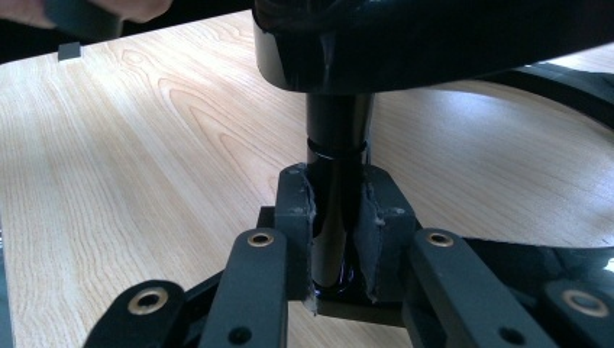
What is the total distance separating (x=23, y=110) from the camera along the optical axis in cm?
24.6

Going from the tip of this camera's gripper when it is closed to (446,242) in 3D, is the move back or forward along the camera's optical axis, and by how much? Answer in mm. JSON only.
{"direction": "back", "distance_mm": 42}

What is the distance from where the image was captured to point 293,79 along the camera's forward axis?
0.064 metres

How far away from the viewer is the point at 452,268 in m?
0.061

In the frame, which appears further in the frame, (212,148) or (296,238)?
(212,148)

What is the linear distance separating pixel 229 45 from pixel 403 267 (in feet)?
1.085

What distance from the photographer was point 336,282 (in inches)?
3.98

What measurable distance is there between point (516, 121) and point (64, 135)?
1.065 ft

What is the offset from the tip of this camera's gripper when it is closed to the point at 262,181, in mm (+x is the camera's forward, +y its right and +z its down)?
(70, -34, -2)

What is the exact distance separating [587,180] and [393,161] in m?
0.111

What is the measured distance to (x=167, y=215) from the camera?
0.540ft

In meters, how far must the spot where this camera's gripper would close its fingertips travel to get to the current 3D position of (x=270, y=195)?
0.068

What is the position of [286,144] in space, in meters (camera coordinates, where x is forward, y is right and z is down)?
(0.209, -0.013, -0.019)

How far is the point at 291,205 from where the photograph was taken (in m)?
0.079

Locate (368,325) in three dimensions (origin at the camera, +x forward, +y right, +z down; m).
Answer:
(0.101, 0.020, 0.049)

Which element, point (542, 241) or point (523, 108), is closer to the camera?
point (542, 241)

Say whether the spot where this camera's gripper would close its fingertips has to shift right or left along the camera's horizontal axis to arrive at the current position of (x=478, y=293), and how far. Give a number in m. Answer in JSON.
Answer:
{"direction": "right", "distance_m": 0.021}

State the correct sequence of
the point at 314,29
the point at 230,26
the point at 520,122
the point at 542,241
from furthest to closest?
the point at 230,26
the point at 520,122
the point at 542,241
the point at 314,29

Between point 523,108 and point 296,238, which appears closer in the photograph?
point 296,238

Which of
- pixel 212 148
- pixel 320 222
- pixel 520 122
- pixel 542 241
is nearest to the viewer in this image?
pixel 320 222

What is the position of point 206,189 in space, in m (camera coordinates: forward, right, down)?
(0.178, -0.057, 0.009)

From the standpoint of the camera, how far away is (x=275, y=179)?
0.603 ft

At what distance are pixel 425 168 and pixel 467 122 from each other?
6.7 cm

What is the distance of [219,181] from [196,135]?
0.053m

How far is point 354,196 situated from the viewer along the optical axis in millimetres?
89

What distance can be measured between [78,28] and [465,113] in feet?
0.779

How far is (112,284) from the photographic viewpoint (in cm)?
13.5
